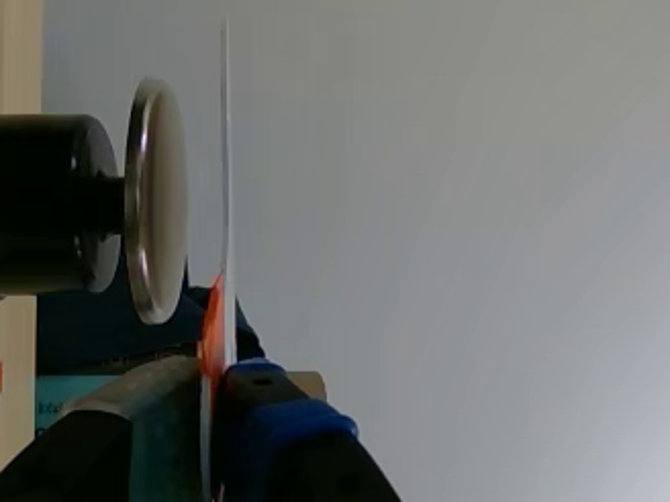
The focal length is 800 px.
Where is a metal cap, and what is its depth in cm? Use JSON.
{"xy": [158, 160], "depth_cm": 16.4}
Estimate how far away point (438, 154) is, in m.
1.09
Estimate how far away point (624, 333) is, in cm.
125.3
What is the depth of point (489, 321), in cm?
124.5
